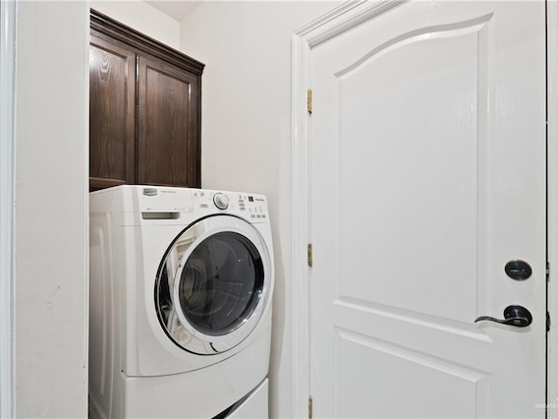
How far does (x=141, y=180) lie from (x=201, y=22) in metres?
1.13

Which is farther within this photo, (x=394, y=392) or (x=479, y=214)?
(x=394, y=392)

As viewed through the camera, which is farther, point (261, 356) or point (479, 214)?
point (261, 356)

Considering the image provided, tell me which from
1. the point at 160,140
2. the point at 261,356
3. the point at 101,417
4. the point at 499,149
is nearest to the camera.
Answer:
the point at 499,149

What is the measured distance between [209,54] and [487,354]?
2047 millimetres

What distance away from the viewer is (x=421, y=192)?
1.13 meters

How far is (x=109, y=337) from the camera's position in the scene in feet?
3.70

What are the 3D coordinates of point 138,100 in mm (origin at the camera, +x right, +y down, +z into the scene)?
(-757, -583, 1673)

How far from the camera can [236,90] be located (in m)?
1.77

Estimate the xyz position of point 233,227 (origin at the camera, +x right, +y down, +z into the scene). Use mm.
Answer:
(-189, 75, 1291)

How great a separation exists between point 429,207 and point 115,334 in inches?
47.3

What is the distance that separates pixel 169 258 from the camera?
110 cm

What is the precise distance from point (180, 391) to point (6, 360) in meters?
0.85

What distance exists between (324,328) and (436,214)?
0.70m

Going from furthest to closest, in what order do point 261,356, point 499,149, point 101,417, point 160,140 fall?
point 160,140, point 261,356, point 101,417, point 499,149

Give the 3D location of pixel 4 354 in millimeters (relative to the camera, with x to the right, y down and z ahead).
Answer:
(-402, 212, 455)

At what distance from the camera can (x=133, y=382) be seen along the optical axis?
42.0 inches

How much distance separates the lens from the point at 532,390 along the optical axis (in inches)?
36.4

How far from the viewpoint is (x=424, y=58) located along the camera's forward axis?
3.69 feet

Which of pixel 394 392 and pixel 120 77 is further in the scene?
pixel 120 77

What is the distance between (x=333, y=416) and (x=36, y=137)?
1.50 metres

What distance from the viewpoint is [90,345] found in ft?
4.07

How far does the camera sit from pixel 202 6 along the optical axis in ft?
6.65
